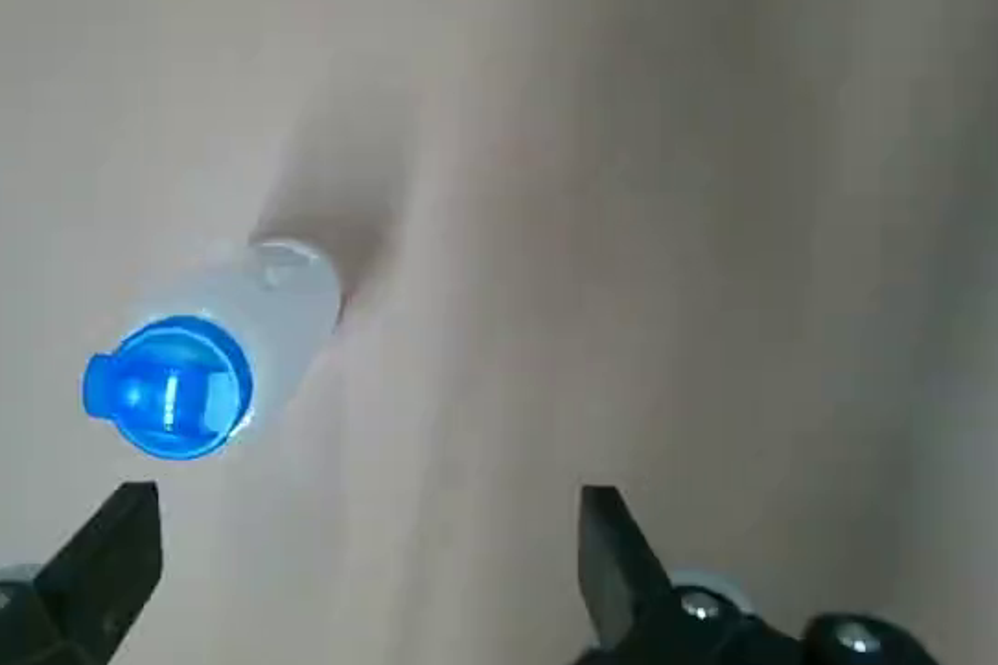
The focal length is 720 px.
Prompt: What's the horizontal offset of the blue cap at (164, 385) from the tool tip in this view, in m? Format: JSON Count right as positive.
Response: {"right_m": -0.096}

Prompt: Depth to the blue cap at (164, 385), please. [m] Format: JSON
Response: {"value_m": 0.295}

